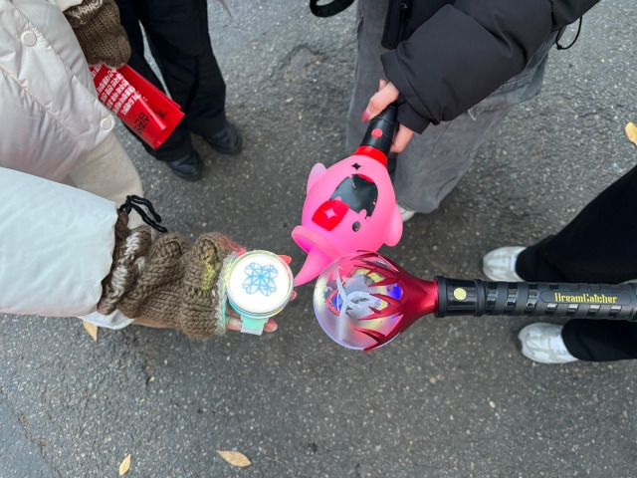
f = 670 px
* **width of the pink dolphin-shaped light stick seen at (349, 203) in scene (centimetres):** 12
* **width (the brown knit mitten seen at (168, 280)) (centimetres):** 11
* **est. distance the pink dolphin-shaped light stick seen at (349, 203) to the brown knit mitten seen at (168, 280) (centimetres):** 23
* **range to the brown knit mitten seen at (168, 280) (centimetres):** 80
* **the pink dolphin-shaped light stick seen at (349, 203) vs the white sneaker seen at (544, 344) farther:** white sneaker
